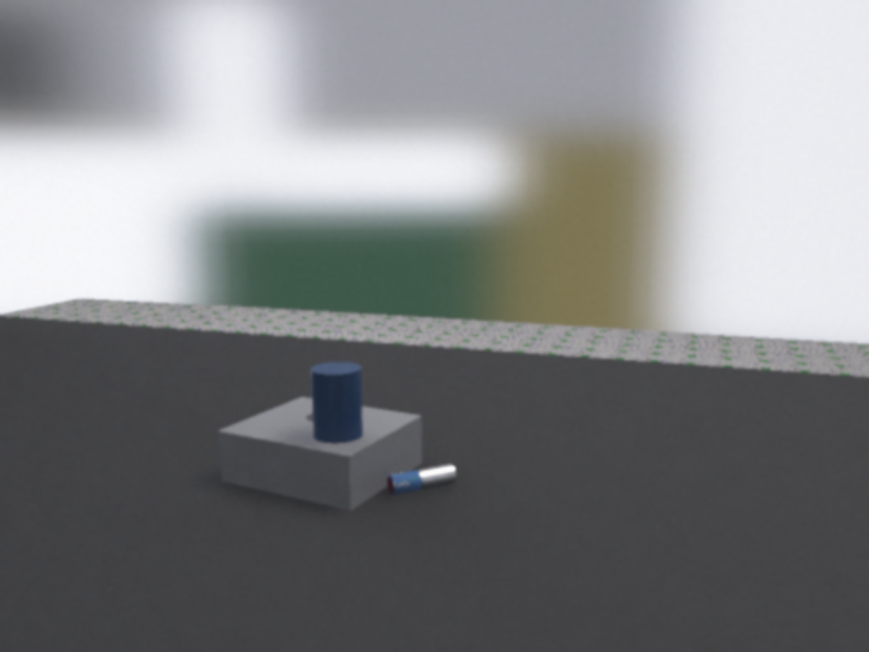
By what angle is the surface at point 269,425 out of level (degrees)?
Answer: 0°
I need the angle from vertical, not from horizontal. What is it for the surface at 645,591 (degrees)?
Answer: 90°
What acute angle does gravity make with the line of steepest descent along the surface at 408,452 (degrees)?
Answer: 0°
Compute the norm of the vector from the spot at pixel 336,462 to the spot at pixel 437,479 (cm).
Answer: 8 centimeters
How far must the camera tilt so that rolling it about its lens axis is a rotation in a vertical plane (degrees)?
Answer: 11°
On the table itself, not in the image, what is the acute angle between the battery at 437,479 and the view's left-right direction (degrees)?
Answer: 26°
